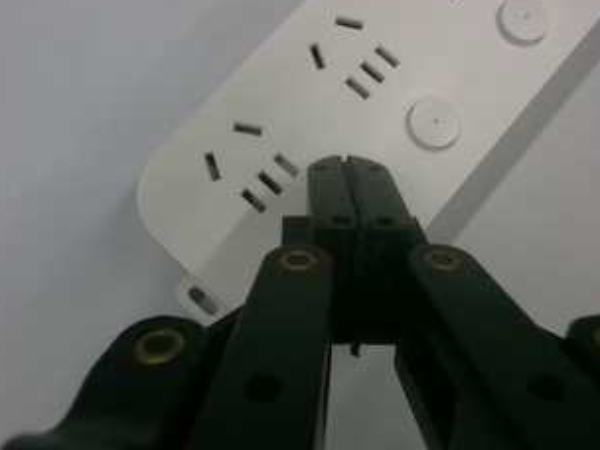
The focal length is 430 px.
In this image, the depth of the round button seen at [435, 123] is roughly 117 millimetres.
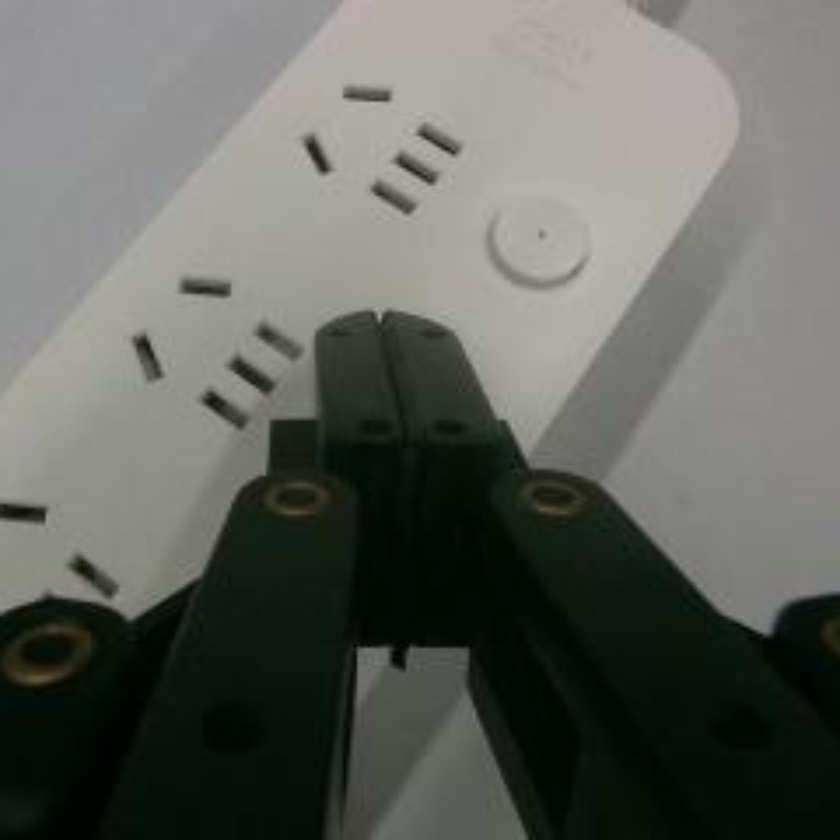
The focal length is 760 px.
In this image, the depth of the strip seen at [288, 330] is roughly 114 millimetres.
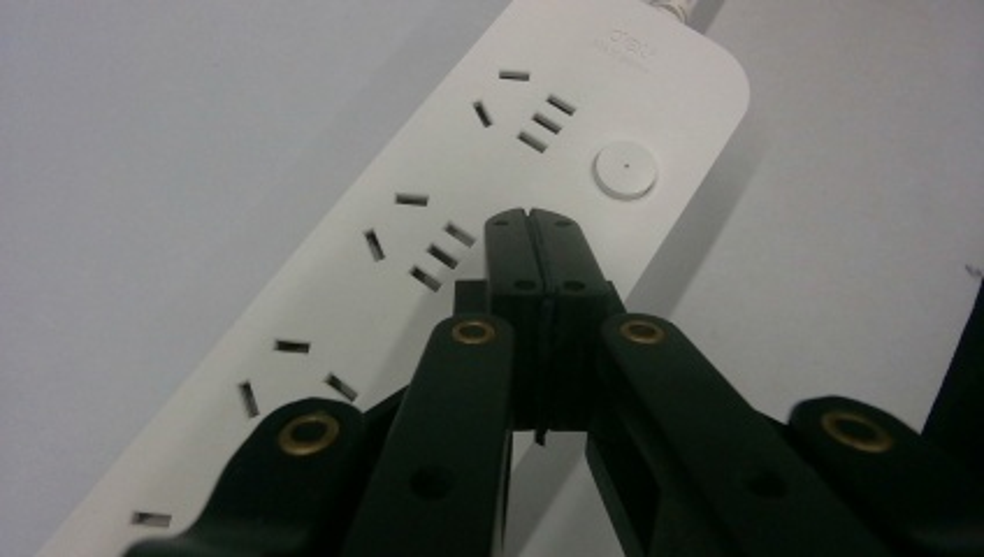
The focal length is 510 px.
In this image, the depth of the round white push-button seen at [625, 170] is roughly 119 millimetres.
